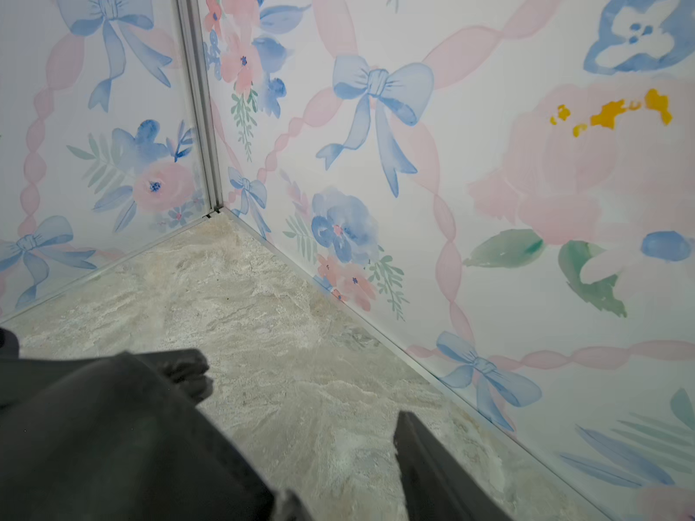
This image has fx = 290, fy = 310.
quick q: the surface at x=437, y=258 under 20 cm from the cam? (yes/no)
No.

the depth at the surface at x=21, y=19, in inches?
13.5 in.

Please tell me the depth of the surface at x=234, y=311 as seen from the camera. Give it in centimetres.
53.9 cm.

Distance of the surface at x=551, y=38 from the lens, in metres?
0.283 m.

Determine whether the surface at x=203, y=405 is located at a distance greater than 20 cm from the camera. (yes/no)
Yes.

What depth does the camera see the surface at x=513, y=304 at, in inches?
16.5 in.

